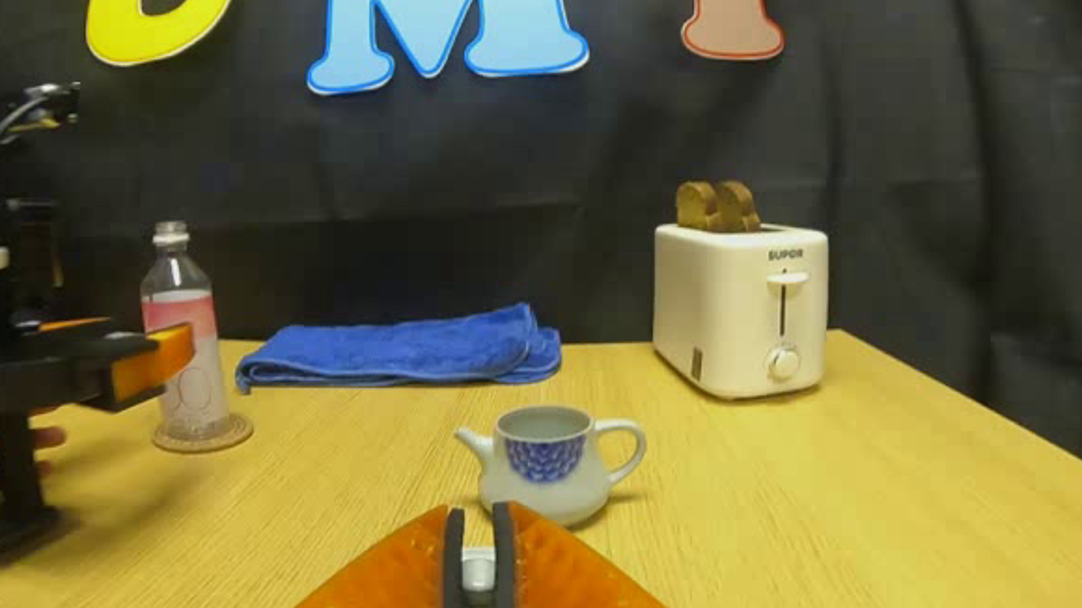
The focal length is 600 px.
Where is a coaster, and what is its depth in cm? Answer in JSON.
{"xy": [232, 435], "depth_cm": 44.9}
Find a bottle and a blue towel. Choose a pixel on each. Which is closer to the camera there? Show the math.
Bottle: at (174, 295), depth: about 42.2 cm
Blue towel: at (489, 345), depth: about 61.7 cm
Depths: 42.2 < 61.7
Closer to the camera: bottle
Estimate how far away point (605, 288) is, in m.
0.709
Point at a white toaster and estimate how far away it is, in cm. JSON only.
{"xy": [737, 286], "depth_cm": 46.3}
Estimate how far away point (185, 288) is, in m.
0.428
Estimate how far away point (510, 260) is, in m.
0.715
